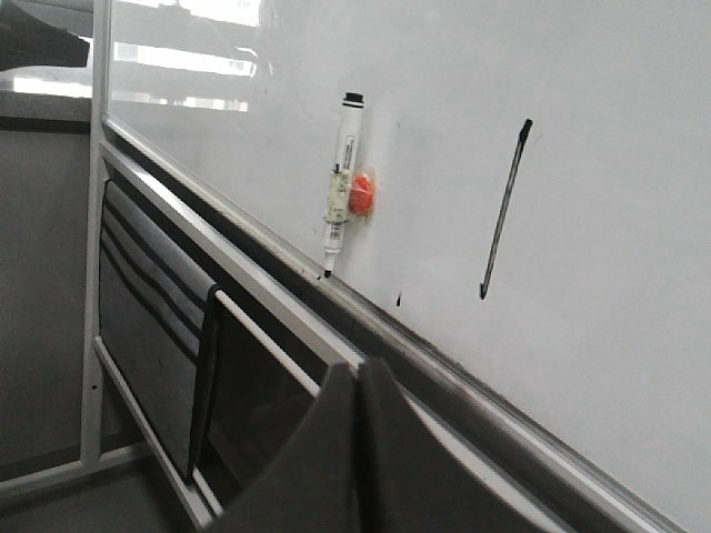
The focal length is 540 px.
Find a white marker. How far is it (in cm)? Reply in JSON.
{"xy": [351, 113], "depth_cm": 37.0}
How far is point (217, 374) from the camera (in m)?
0.647
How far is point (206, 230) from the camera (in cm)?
61.3
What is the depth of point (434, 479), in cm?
7.1
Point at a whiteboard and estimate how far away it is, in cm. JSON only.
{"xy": [589, 332], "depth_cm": 27.5}
